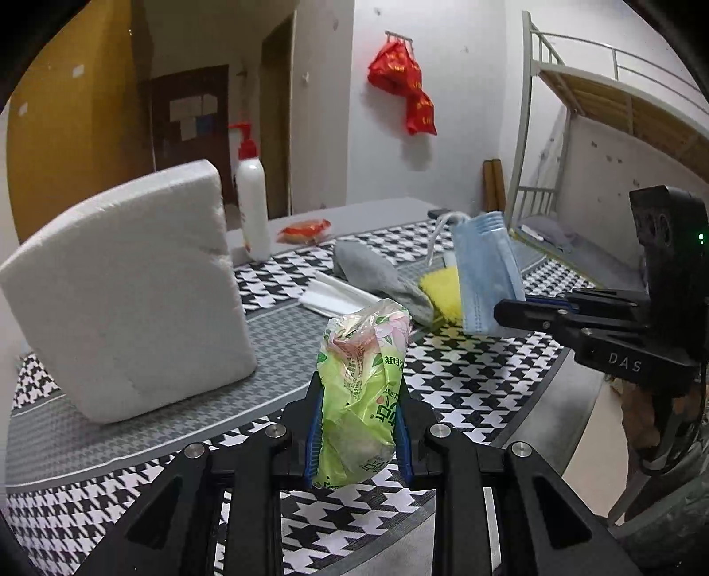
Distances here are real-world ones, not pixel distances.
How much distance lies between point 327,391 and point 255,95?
316.5cm

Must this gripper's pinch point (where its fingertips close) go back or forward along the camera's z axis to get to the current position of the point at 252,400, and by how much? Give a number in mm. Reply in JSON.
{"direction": "forward", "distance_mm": 64}

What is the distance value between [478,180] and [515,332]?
7.547 ft

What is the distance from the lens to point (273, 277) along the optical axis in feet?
1.112

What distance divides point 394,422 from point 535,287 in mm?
377

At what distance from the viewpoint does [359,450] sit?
0.284 ft

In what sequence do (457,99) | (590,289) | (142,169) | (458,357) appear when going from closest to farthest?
(590,289) < (458,357) < (457,99) < (142,169)

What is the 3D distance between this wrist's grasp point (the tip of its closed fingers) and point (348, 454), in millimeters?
46

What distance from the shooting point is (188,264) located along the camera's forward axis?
13.7 centimetres

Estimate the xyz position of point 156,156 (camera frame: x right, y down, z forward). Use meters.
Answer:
(-2.516, -1.906, 2.330)

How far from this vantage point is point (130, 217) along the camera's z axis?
10.1 centimetres

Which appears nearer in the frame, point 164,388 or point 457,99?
point 164,388

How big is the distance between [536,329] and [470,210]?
7.576ft

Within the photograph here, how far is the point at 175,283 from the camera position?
0.448ft

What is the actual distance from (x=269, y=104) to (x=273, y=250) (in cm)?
257.3

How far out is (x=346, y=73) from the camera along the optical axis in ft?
3.325

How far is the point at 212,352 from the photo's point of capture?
17.6 centimetres

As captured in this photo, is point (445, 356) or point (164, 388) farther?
point (445, 356)

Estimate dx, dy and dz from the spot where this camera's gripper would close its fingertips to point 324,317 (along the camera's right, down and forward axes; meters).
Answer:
(-0.033, -0.025, 0.149)

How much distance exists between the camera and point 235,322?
177 mm

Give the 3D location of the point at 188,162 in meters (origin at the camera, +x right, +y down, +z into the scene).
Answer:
(-2.171, -1.875, 2.652)

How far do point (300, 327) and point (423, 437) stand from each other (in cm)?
20.4

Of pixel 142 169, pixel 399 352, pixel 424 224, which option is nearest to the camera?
pixel 399 352

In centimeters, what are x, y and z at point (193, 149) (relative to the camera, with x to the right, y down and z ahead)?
(-209.4, -204.3, 259.6)

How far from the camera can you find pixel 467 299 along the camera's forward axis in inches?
7.57

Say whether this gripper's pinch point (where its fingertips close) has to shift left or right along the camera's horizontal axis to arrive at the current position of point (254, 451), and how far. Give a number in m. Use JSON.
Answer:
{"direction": "left", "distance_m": 0.030}
